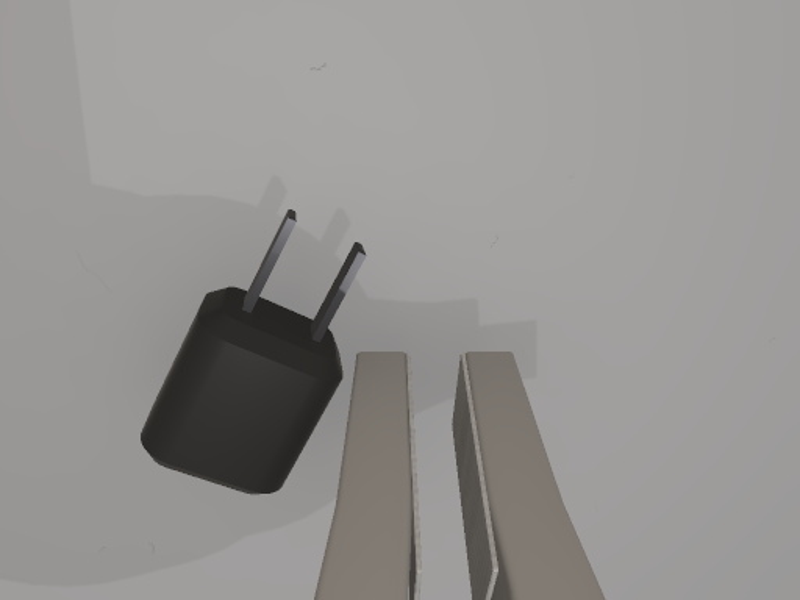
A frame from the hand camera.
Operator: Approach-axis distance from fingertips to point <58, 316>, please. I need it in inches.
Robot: 0.2 inches
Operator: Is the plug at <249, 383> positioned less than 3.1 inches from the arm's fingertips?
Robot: yep
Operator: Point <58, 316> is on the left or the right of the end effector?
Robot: left
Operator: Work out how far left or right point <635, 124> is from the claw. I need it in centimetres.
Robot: right 3.9 centimetres
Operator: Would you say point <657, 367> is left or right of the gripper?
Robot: right
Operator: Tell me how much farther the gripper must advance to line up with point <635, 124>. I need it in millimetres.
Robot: 31 millimetres
